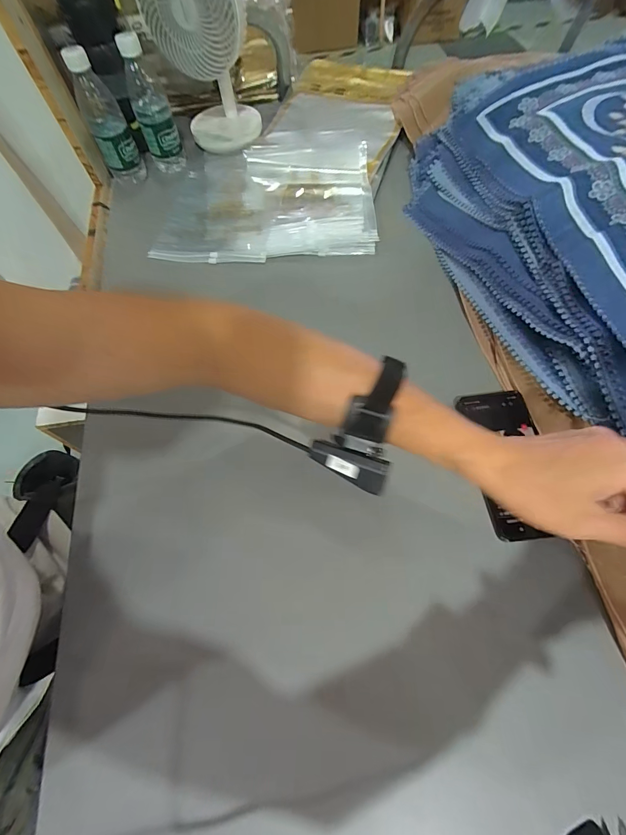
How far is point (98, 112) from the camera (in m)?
0.554
